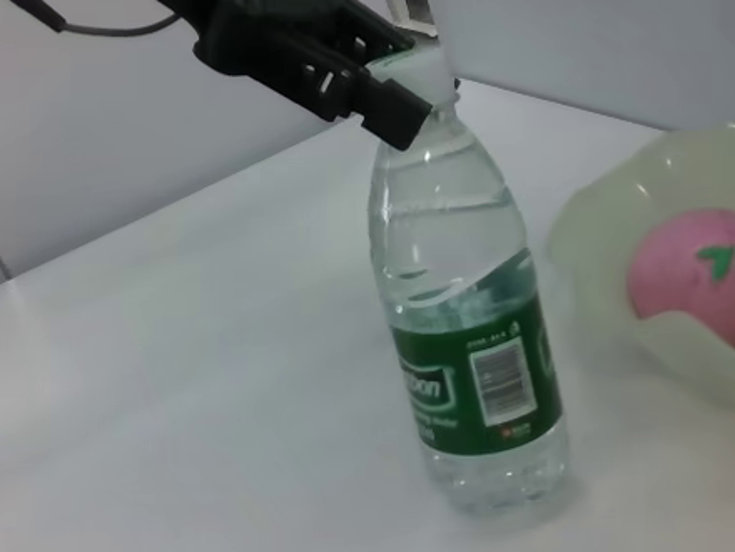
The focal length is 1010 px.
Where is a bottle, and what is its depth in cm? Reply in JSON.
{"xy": [450, 256], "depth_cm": 36.8}
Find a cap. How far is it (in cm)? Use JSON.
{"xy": [421, 69], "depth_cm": 35.6}
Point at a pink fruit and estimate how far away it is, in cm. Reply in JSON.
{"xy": [710, 265], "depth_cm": 44.0}
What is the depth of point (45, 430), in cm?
60.5
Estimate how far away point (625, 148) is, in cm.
69.3
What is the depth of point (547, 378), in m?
0.40
